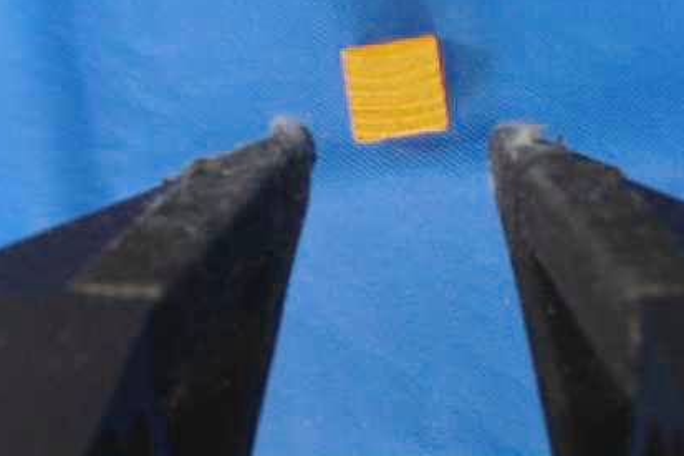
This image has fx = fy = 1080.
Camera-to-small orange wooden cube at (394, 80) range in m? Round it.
0.28 m

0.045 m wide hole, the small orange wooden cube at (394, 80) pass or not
yep

